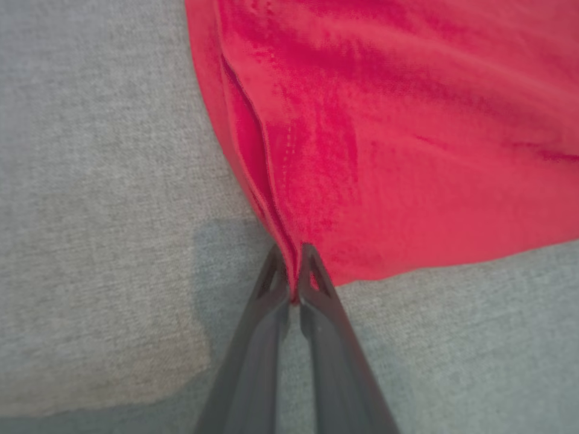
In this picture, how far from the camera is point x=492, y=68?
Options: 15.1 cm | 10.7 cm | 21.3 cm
10.7 cm
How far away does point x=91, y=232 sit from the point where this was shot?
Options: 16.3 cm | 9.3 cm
9.3 cm
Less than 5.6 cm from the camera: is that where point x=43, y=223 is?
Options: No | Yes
No
